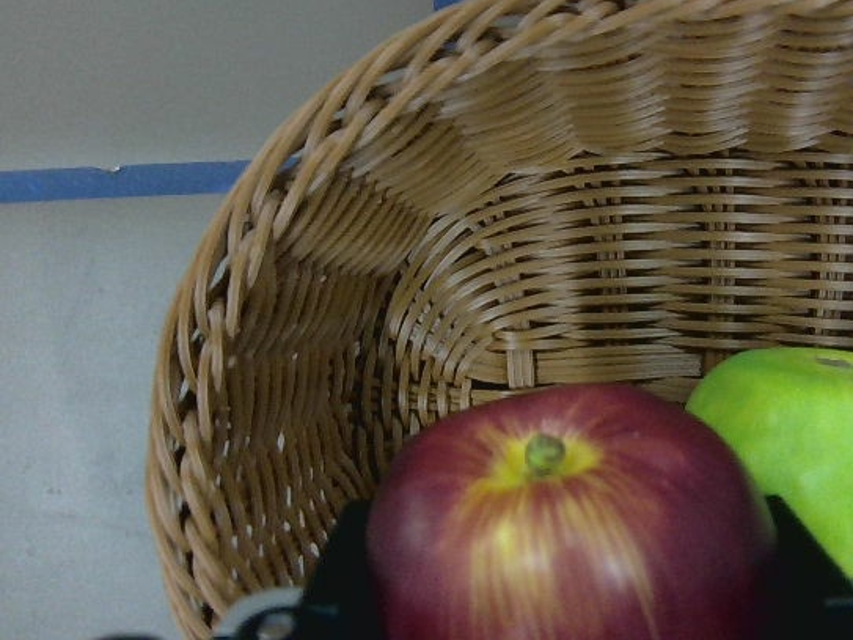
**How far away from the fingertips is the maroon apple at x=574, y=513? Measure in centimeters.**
2.8 cm

